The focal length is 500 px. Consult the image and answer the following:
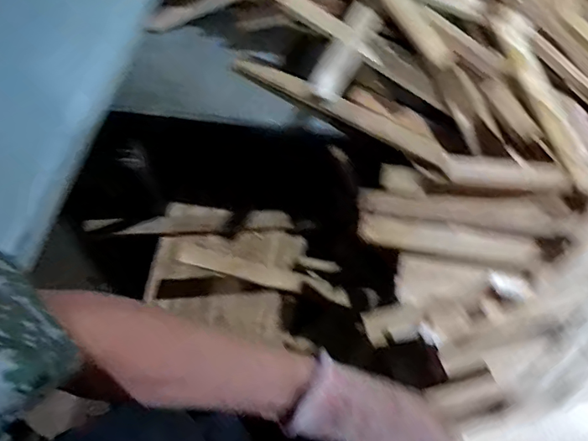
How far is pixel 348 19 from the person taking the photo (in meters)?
0.932

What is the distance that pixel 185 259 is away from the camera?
3.312 ft

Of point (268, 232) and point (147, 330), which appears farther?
point (268, 232)

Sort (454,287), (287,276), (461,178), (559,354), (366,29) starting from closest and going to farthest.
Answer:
(559,354) < (454,287) < (461,178) < (366,29) < (287,276)

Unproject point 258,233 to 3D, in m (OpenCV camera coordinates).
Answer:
(-0.077, 0.028, 1.104)

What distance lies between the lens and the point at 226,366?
39.0 cm

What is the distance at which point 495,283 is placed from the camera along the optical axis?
0.640 m

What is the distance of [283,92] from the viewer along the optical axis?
940 mm

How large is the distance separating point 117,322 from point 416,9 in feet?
2.553

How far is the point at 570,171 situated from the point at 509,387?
0.450 metres

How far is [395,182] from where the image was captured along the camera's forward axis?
2.841 feet

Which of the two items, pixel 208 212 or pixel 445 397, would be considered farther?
pixel 208 212

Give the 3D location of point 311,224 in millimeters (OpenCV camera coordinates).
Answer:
(40, 9, 1159)

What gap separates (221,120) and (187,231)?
268 mm

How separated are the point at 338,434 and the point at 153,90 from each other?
0.784 metres

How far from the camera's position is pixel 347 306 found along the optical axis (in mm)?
1098

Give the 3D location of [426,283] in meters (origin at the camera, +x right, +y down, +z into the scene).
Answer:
(0.196, 0.094, 0.745)

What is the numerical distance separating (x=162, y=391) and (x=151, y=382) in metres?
0.011

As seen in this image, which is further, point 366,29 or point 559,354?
point 366,29

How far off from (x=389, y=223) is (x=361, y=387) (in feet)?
1.429

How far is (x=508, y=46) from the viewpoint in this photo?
922mm

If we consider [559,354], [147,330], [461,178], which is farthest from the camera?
[461,178]

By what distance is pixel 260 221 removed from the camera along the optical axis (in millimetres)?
1116
